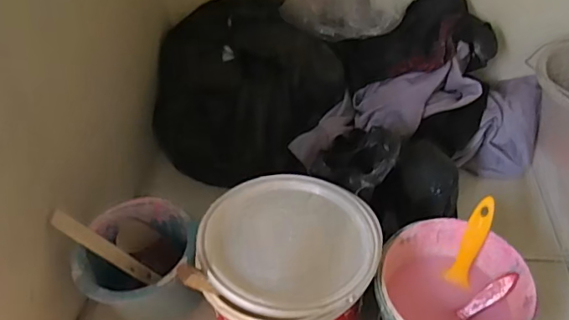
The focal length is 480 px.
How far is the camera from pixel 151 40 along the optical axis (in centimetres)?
78.2

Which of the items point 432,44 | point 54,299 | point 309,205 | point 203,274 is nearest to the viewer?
point 203,274

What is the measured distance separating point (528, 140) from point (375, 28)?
0.323 meters

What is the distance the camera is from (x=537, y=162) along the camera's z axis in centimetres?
78.6

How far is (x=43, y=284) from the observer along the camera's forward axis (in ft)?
1.854

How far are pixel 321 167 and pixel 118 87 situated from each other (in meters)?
0.324

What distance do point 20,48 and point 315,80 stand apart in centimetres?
38.3

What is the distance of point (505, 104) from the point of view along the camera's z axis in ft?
2.559

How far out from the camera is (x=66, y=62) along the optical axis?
0.592 m

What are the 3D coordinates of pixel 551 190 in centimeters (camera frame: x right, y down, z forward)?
(43.3, 4.9, 74.1)

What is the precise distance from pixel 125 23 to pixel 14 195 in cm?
29.2

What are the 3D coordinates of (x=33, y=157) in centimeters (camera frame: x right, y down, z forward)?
(-26.2, -0.2, 54.3)

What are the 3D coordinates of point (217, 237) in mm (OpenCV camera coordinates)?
(-63, 75, 475)

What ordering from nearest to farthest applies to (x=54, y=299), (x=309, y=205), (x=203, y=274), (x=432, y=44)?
(x=203, y=274)
(x=309, y=205)
(x=54, y=299)
(x=432, y=44)

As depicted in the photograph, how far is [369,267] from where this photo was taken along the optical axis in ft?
1.489

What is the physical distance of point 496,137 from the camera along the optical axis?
768mm

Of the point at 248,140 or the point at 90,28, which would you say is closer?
the point at 90,28

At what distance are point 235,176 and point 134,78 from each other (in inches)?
7.98

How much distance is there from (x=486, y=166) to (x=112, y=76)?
1.917 ft

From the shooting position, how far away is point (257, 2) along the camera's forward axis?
30.94 inches

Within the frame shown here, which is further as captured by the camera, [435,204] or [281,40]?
[281,40]

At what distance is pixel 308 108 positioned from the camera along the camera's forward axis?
2.456 feet

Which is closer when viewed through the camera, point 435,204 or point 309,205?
point 309,205
